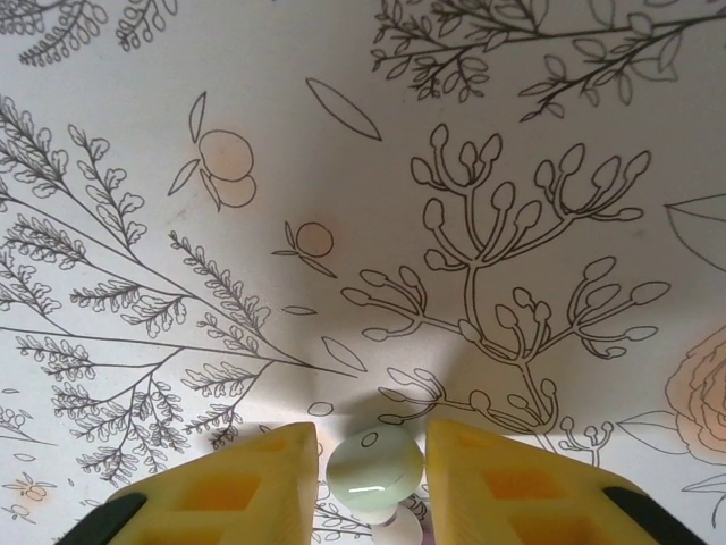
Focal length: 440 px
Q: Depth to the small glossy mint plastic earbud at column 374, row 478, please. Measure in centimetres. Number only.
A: 9
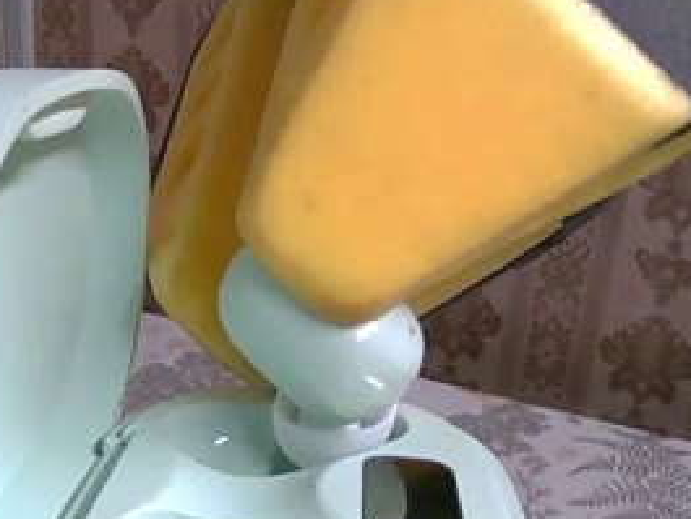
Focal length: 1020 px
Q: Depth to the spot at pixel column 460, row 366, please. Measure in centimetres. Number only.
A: 80
